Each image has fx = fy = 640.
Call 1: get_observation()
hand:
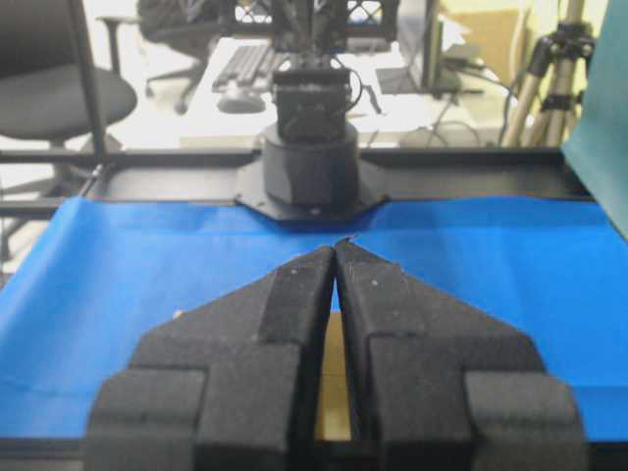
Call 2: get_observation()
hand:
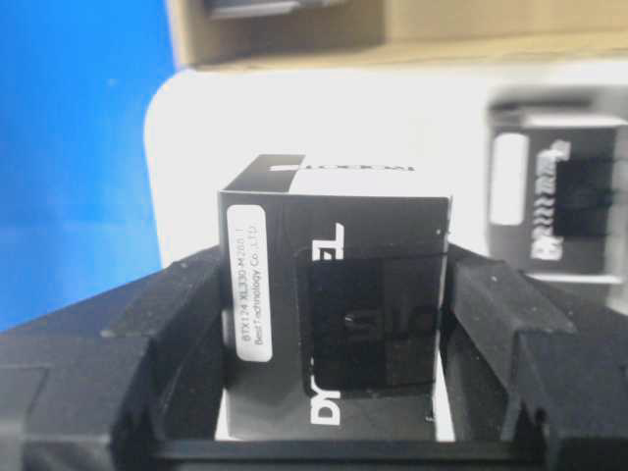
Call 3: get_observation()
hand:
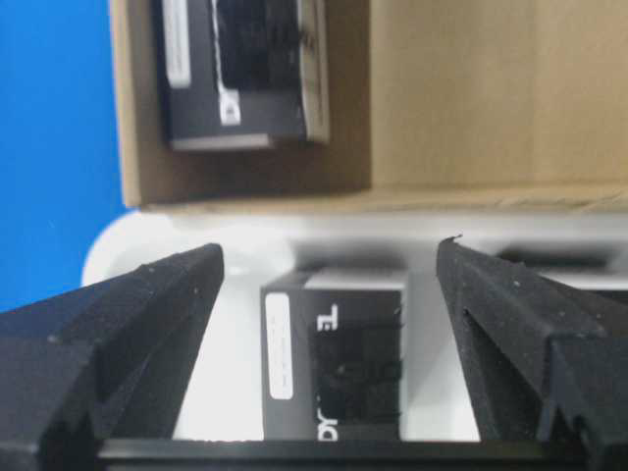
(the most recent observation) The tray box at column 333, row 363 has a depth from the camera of 20.5 centimetres.
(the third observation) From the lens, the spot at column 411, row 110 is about 25.0 centimetres away.
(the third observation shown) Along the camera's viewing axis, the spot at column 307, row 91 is 20.9 centimetres out.
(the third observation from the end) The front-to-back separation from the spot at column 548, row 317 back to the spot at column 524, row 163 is 31.6 centimetres.
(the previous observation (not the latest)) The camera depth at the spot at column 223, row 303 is 13.7 centimetres.
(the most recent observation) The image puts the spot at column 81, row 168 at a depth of 28.0 centimetres.
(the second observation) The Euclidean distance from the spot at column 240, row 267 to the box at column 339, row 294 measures 2.1 centimetres.
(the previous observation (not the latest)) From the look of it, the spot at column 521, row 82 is 24.5 centimetres from the camera.
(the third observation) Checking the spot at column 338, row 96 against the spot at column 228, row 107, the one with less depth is the spot at column 228, row 107.
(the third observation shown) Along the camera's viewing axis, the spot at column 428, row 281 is 24.6 centimetres out.
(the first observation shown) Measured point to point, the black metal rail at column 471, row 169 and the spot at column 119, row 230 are 49.1 centimetres apart.
